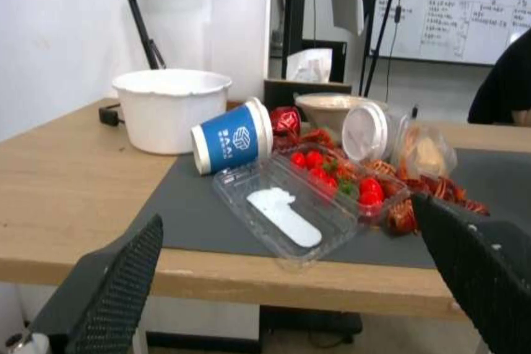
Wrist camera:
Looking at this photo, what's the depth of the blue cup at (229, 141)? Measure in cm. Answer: 45.1 cm.
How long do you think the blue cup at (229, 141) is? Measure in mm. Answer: 122 mm.
